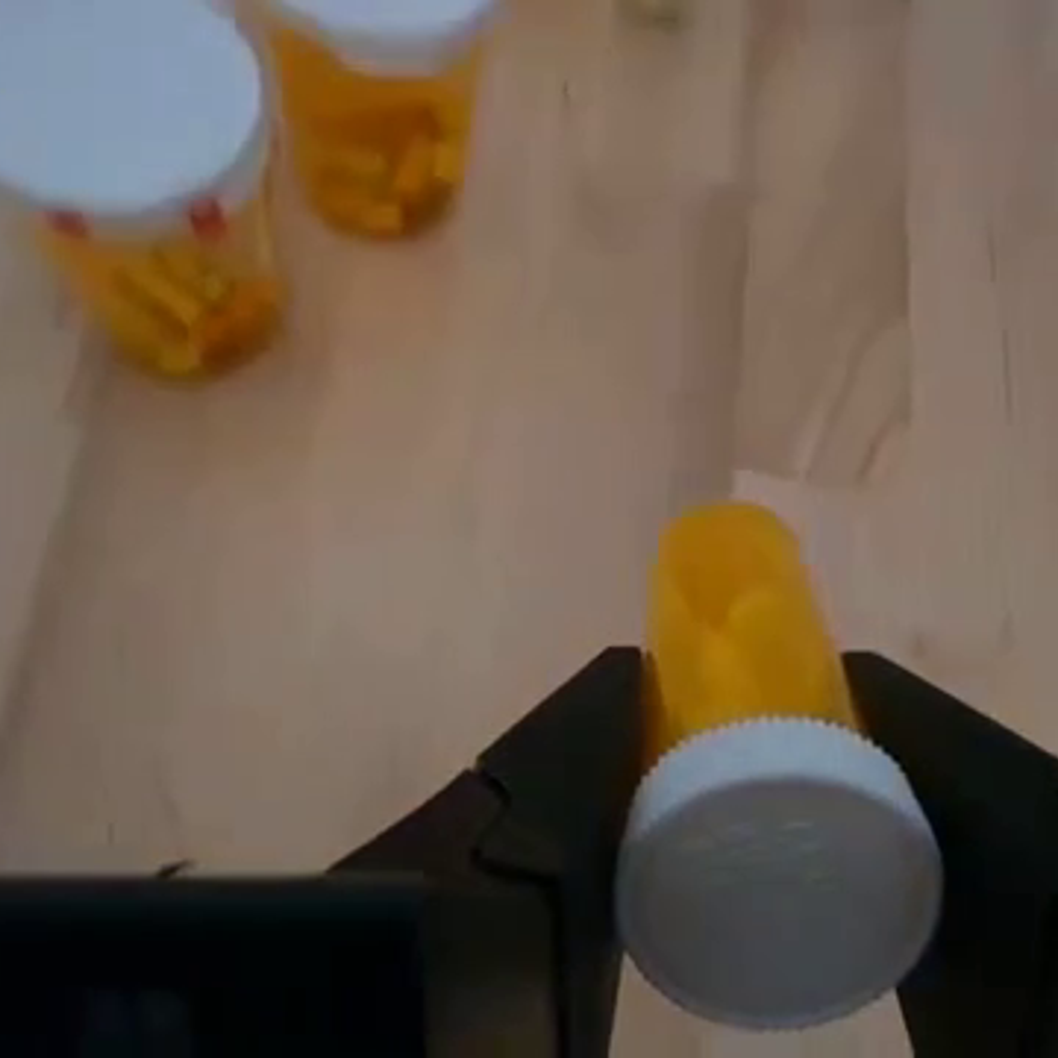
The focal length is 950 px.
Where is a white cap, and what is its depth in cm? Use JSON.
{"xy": [780, 853], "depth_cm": 7.1}
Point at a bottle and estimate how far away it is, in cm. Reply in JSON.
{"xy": [101, 98], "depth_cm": 14.3}
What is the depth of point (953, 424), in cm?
25.1
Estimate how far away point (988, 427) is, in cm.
25.4
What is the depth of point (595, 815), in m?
0.07
